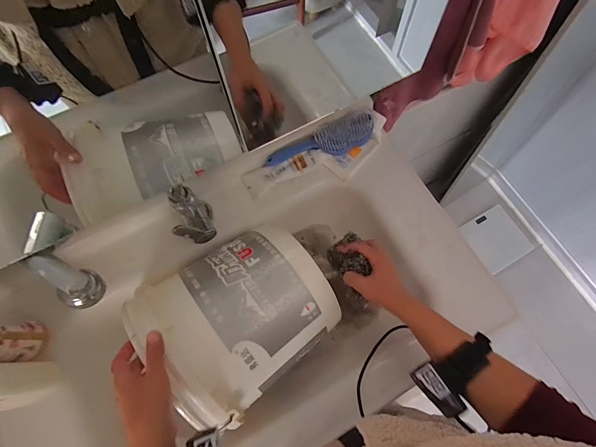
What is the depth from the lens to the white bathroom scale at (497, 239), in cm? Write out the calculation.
Opposite edges: (478, 215), (515, 262)
Real size across the view ≈ 27.6 cm
Apparent size = √((515 − 478)² + (262 − 215)²) = 60 px
Focal length ≈ 320 px
Depth = focal length × real size ÷ apparent size = 320 × 27.6 ÷ 60 = 147.2 cm
